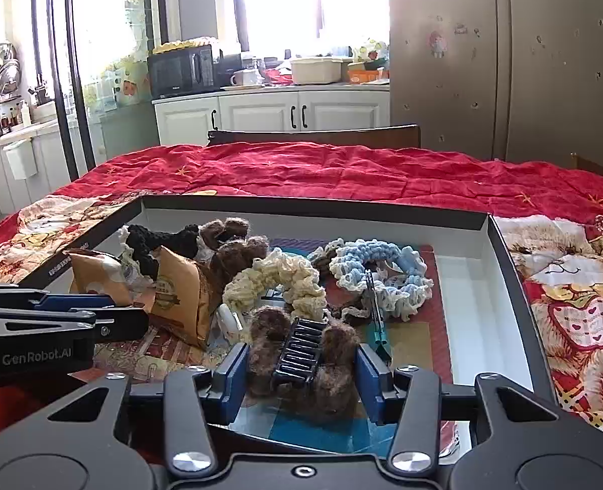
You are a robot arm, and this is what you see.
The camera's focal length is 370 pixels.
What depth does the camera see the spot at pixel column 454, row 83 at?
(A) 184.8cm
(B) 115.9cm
(B)
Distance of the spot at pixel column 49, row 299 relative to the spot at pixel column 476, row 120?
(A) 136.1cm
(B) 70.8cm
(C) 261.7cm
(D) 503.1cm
(A)
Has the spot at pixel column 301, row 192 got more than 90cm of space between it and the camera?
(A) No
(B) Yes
(A)
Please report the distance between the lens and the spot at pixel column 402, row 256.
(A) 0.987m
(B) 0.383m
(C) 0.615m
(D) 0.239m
(D)
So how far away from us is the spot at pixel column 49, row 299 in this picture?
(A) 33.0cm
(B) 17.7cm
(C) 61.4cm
(B)
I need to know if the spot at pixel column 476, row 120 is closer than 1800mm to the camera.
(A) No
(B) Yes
(B)
